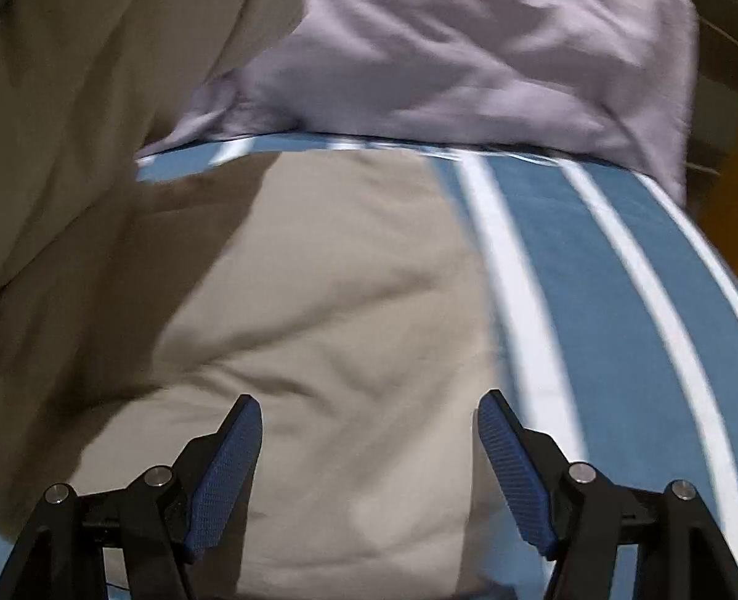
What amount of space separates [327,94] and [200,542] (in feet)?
1.30

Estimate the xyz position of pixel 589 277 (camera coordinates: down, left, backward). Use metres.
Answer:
(-0.017, -0.167, -0.253)

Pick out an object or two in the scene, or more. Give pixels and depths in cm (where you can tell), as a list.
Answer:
- jacket (322, 295)
- striped cloth (618, 283): 24.8 cm

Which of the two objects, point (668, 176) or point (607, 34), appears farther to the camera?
point (668, 176)

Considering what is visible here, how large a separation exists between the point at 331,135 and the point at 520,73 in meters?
0.23

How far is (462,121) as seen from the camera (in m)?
0.36

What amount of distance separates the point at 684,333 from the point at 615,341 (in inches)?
3.02

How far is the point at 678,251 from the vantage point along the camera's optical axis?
279mm

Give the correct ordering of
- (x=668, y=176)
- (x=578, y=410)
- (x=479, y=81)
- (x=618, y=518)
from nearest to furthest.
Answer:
(x=618, y=518) < (x=578, y=410) < (x=479, y=81) < (x=668, y=176)

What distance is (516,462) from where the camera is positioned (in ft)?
0.27

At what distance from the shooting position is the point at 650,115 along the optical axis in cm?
35.2

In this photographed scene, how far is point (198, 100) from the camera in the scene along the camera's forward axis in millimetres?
380

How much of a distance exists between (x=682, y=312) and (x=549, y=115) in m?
0.25

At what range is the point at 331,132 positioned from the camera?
40.1cm

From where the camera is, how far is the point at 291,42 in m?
0.32

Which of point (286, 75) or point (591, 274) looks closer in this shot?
point (591, 274)

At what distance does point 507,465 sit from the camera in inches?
3.47

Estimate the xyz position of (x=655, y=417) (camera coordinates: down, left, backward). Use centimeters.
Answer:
(7.1, -17.3, -17.3)
